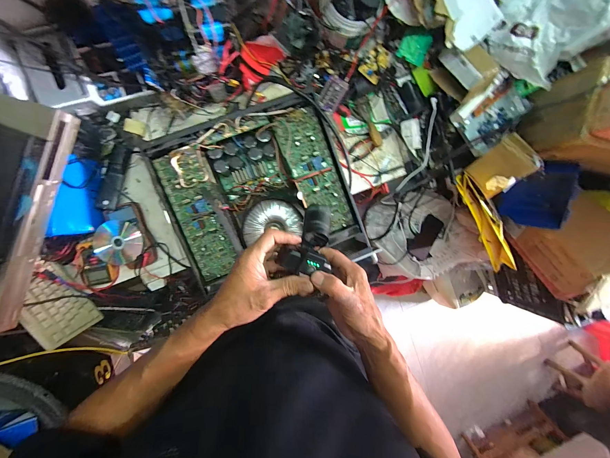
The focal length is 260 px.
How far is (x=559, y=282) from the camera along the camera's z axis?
2.715 ft

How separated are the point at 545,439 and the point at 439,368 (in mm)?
636

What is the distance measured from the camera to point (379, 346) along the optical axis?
0.349 metres

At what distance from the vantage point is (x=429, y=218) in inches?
37.70

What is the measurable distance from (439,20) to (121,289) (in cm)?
121.0

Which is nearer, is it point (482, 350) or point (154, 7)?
point (154, 7)

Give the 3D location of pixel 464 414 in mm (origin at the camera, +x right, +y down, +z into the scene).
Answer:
(926, 1076, 1499)

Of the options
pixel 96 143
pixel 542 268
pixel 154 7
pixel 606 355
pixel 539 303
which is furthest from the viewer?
pixel 606 355

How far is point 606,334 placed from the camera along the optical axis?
1.421 meters

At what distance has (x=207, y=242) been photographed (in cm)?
64.6

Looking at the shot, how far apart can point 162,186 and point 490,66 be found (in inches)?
33.01

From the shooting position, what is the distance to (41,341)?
0.552 meters

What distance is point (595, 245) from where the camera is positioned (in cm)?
71.0

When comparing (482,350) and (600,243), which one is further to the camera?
(482,350)

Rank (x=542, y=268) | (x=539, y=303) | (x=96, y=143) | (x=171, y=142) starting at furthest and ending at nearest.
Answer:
(x=539, y=303) > (x=542, y=268) > (x=96, y=143) > (x=171, y=142)

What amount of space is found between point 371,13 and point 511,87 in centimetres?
44.7

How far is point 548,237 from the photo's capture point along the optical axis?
816 millimetres

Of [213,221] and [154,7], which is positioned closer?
[154,7]

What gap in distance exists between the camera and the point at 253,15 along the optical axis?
632 mm

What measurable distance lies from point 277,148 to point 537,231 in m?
0.886

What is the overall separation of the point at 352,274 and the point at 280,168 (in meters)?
0.427

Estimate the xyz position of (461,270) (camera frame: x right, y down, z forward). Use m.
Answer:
(0.746, 0.200, 1.234)

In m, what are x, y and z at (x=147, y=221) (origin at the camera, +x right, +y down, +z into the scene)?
(-0.437, -0.020, 0.716)
